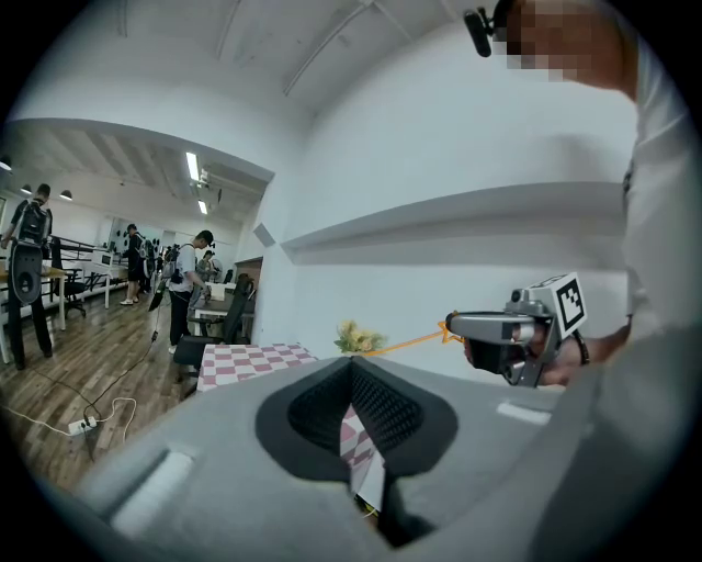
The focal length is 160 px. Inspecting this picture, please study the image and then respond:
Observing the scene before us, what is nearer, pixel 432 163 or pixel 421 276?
pixel 432 163

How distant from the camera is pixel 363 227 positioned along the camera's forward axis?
28.83 inches

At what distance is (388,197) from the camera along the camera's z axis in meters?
0.521

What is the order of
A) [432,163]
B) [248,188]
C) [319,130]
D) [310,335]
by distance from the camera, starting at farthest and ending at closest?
[248,188], [319,130], [310,335], [432,163]

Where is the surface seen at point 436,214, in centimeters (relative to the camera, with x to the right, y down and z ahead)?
(28.1, -21.5, 49.7)

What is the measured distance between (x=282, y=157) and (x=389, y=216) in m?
1.446

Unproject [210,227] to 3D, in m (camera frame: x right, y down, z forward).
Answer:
(-4.968, -1.806, 4.645)

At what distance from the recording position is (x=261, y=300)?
1370 mm

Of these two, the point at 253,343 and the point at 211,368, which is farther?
the point at 253,343

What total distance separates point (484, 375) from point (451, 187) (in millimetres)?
550

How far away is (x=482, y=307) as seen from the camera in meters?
0.418

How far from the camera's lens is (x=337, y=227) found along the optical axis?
771mm

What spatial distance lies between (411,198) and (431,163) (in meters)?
0.134

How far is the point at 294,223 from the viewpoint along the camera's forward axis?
112.6 centimetres

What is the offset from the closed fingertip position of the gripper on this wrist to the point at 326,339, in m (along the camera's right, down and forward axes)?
(-0.154, 0.299, 0.811)

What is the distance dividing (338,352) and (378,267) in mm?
492

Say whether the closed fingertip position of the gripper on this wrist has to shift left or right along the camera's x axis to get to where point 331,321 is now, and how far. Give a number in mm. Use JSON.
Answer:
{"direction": "left", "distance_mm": 119}

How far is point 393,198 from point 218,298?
2.462 metres

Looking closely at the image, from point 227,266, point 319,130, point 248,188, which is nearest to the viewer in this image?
point 319,130

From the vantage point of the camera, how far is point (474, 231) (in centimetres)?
46.0

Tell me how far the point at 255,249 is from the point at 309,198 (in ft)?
6.383

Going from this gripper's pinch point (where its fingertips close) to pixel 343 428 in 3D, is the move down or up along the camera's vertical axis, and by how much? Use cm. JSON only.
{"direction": "down", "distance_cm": 44.4}

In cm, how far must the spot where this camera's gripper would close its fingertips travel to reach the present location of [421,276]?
53.7

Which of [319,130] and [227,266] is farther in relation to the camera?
[227,266]

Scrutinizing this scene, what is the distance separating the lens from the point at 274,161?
1278mm

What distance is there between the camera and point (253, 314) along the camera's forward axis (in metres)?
1.564

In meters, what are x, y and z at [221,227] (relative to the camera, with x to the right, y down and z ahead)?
(-4.676, -1.843, 4.905)
